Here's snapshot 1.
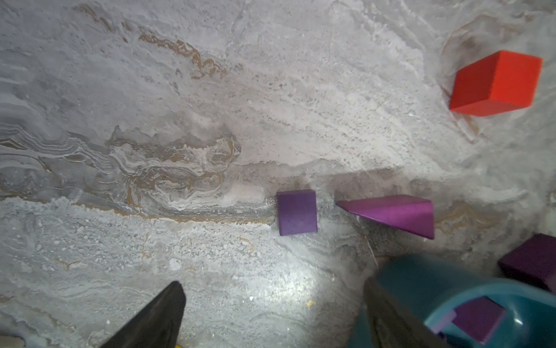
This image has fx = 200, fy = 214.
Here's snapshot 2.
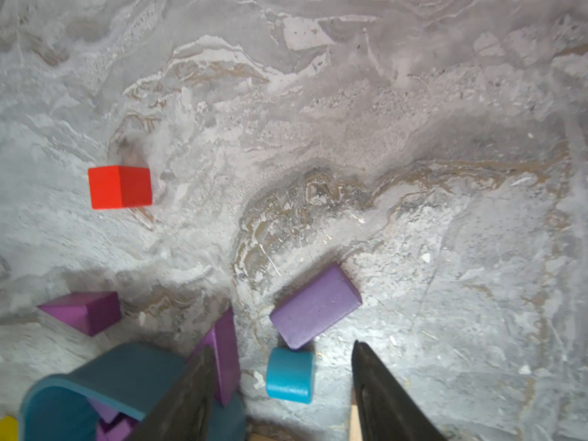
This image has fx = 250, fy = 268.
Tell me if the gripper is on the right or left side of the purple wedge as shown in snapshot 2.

right

